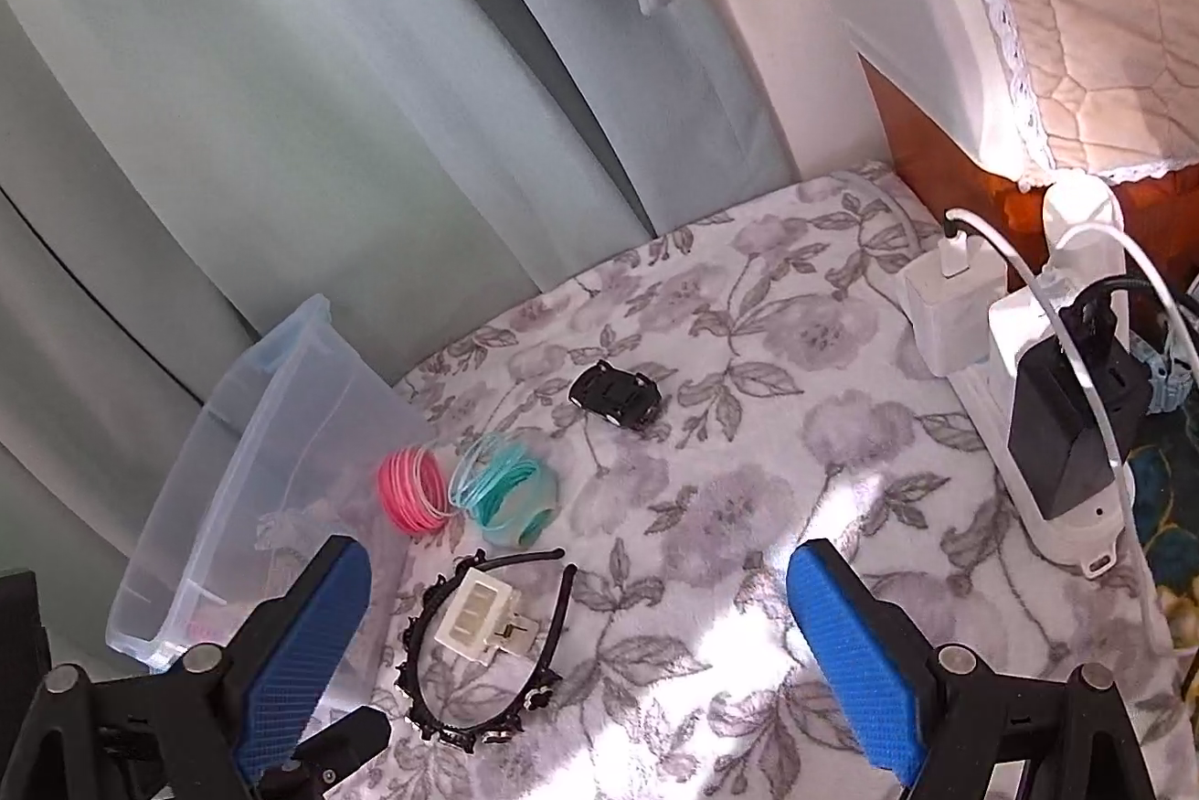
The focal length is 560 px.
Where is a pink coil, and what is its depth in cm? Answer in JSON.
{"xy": [413, 482], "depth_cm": 38.1}
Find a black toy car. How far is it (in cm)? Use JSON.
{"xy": [626, 400], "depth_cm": 34.5}
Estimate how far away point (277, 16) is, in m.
0.304
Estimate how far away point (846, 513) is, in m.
0.240
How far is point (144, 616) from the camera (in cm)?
33.5
